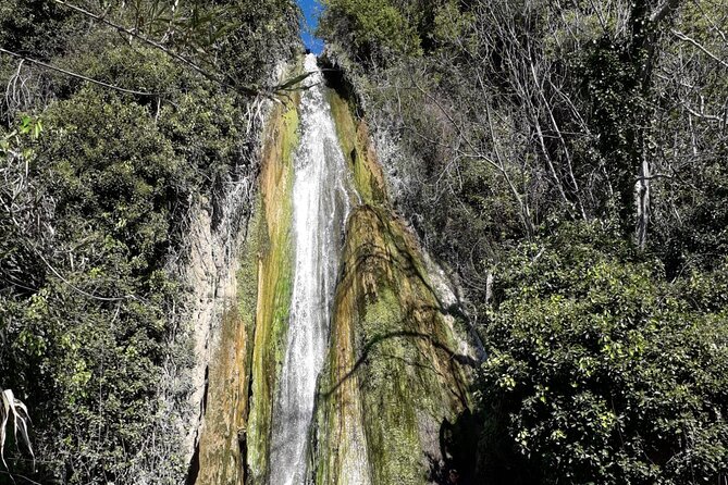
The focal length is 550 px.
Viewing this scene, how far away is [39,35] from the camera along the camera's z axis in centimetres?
1309

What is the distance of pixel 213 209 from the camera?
12688mm

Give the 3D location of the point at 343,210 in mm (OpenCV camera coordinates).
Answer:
(-574, -891, 15141)

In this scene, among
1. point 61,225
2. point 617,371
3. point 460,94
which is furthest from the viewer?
point 460,94

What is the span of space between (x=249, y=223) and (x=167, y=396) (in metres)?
5.52

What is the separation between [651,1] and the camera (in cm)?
1086

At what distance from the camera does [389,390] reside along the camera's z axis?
34.6ft

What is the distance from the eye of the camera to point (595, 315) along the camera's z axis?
23.4ft

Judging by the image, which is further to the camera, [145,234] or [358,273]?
[358,273]

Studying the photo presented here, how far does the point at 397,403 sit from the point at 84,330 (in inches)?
221

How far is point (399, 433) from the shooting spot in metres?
10.1

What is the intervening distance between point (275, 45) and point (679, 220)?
511 inches

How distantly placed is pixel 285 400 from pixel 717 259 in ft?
28.2

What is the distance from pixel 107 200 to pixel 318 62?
39.8 feet

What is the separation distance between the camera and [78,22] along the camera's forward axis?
13445 millimetres

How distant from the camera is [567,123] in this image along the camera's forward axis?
13938mm

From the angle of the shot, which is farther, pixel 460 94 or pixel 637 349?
pixel 460 94

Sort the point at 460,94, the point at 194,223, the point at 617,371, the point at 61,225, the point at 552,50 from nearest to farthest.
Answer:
the point at 617,371 → the point at 61,225 → the point at 194,223 → the point at 552,50 → the point at 460,94

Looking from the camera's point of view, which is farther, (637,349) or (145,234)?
(145,234)

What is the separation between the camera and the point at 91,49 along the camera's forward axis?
1219cm

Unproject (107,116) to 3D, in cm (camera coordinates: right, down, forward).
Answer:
(-493, -241, 1048)

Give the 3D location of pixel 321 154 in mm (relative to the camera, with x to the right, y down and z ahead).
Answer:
(-1301, -2686, 16719)

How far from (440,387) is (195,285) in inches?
216
